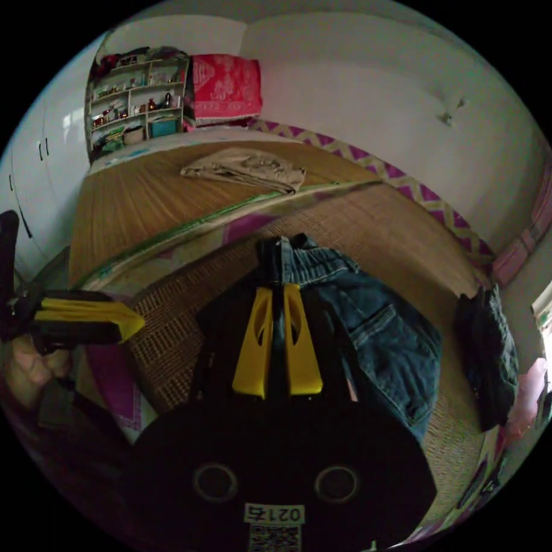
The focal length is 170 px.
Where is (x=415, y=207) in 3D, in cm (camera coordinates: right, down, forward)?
(127.6, -66.1, 122.1)

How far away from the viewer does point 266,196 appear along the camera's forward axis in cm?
60.7

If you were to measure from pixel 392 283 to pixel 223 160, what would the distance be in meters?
0.889

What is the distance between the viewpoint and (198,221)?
0.467 metres

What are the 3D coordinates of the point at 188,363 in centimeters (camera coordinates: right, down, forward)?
(-14.9, 14.5, 24.7)

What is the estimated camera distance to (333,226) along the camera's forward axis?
1.924ft

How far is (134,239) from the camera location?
390mm

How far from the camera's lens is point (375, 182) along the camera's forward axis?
127.3cm

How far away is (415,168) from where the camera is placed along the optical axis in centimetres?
124.7

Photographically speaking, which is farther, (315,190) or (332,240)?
(315,190)

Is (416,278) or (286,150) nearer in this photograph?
(416,278)

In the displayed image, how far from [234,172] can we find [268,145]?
98.4cm

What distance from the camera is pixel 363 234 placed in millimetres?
609

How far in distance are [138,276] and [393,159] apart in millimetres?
2241

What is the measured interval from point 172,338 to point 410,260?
83.5cm

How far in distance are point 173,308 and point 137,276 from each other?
13.5 cm

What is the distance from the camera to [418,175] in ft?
4.111

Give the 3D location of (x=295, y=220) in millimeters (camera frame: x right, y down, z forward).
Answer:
(63, -183, 554)

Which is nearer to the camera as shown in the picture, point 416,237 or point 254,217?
point 254,217

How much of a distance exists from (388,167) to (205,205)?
1932 millimetres

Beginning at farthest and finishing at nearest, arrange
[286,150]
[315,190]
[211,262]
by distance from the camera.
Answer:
[286,150] → [315,190] → [211,262]

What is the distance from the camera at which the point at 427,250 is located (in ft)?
2.342

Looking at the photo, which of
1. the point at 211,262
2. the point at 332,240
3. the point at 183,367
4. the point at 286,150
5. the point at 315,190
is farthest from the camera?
the point at 286,150
